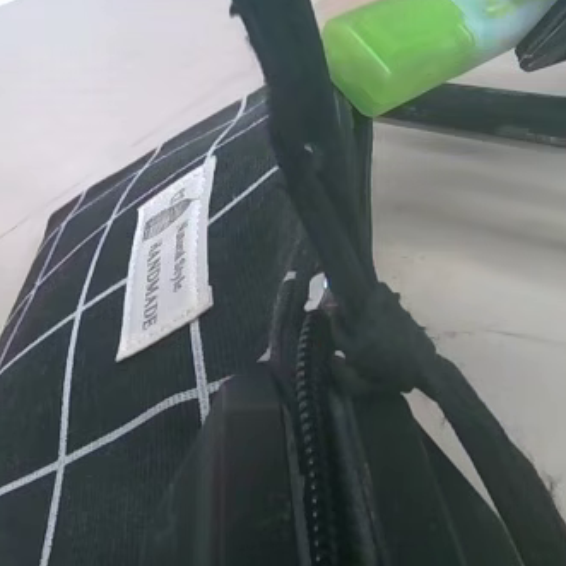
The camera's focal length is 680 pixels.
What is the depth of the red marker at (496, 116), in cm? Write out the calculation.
Actual size ≈ 1.9 cm
Endpoints: (494, 138), (500, 90)
Size in pixels = √((500 - 494)² + (138 - 90)²) = 48 px
Distance from the camera = focal length × actual size / size in pixels = 680 × 1.9 / 48 = 26.9 cm
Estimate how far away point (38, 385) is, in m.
0.166
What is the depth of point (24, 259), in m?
0.262
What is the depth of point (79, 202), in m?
0.269
